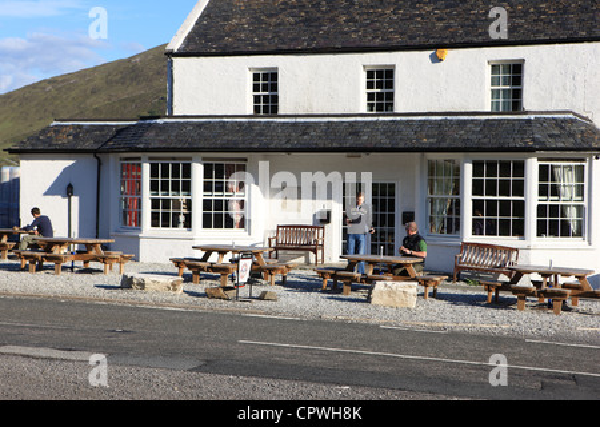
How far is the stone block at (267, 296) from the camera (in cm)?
1471.9
